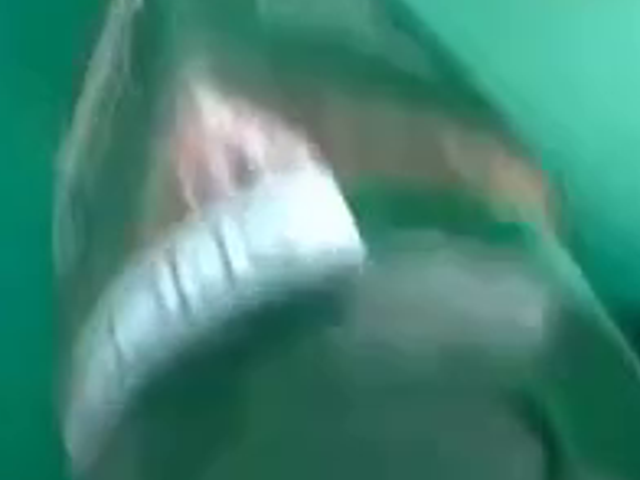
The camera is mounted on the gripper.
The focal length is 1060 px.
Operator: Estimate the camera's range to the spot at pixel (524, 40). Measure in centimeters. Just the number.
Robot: 18.5
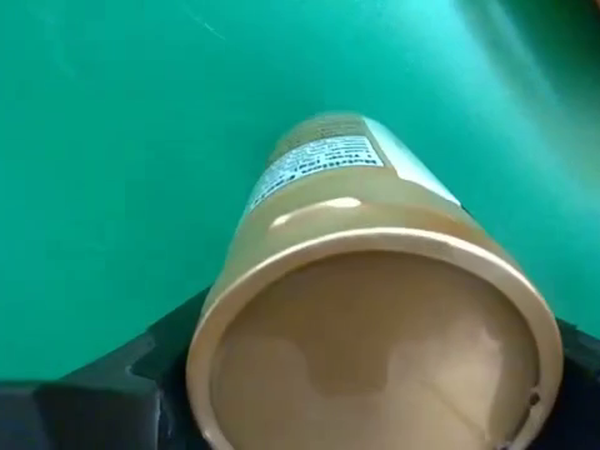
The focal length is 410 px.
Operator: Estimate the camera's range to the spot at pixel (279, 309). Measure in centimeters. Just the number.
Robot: 6.3
